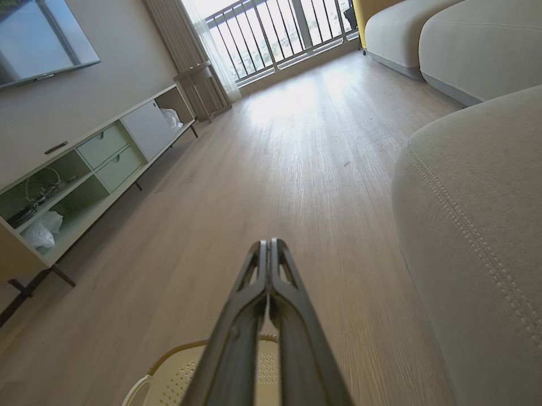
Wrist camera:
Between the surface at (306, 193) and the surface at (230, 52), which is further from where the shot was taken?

the surface at (230, 52)

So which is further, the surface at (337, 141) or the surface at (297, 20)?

the surface at (297, 20)

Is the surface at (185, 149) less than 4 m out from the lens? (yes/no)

yes

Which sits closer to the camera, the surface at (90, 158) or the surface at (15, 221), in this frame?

the surface at (15, 221)

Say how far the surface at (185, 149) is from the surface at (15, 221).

1.37 m

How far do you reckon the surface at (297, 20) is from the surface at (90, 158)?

2.71 m

